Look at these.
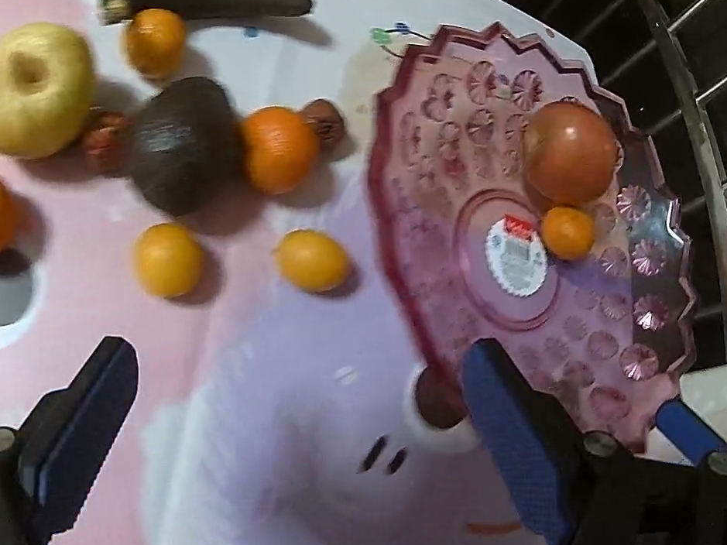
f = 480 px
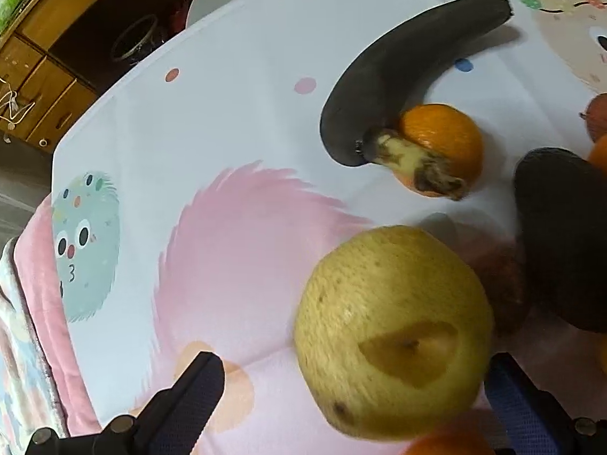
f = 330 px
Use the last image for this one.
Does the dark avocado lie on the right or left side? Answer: Right.
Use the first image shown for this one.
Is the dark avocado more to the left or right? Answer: Left.
